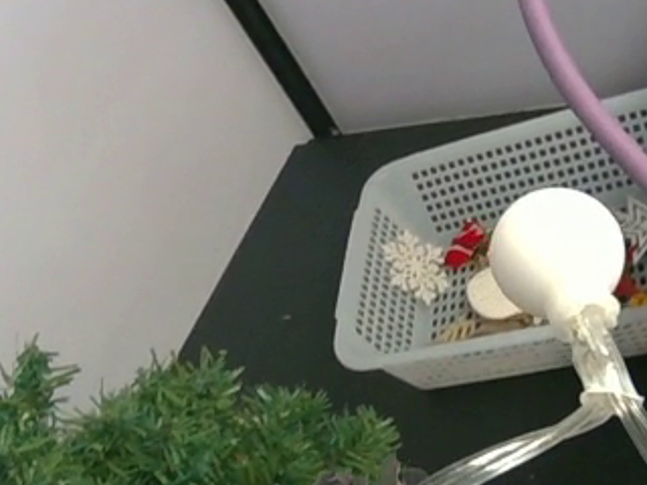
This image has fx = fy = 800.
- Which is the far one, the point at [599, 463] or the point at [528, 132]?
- the point at [528, 132]
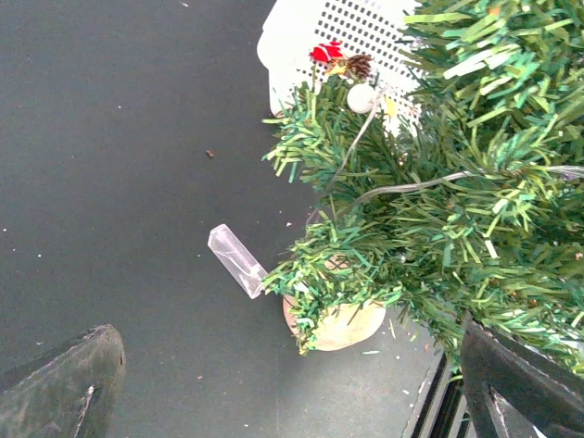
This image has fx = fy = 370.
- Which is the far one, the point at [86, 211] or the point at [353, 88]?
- the point at [86, 211]
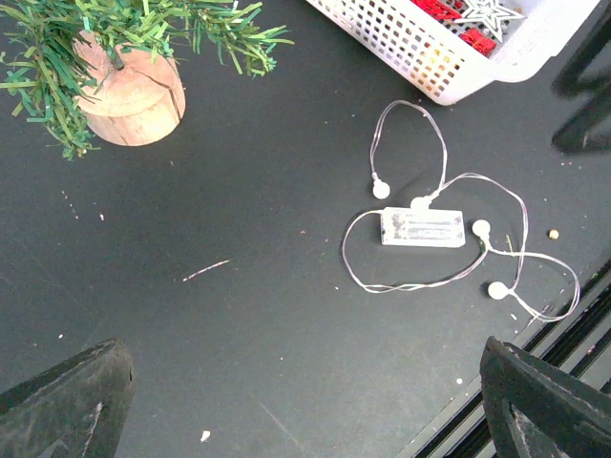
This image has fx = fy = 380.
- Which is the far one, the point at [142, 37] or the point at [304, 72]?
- the point at [304, 72]
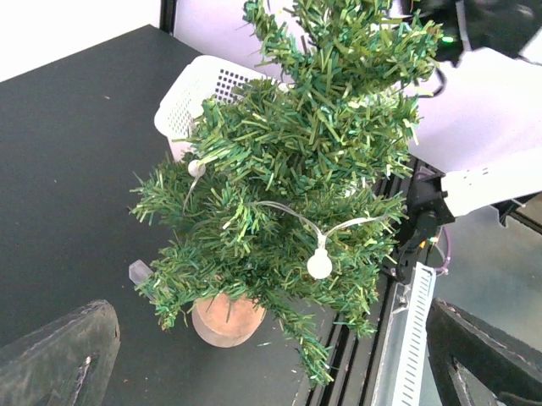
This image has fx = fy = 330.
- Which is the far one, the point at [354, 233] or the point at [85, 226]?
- the point at [85, 226]
